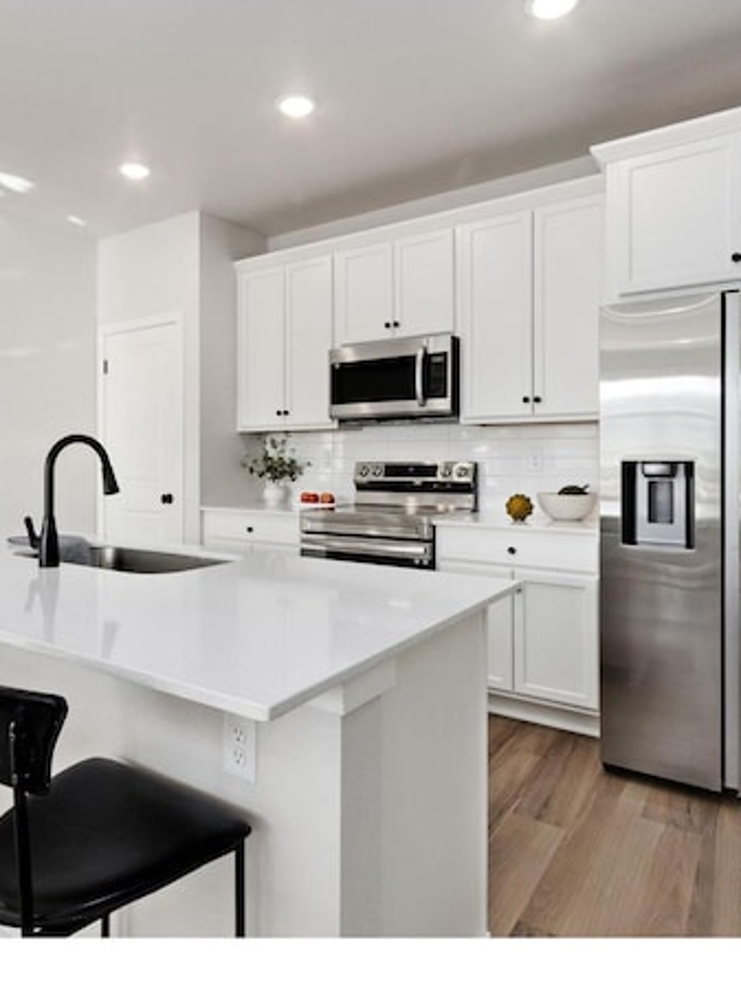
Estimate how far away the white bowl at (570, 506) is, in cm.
335.5
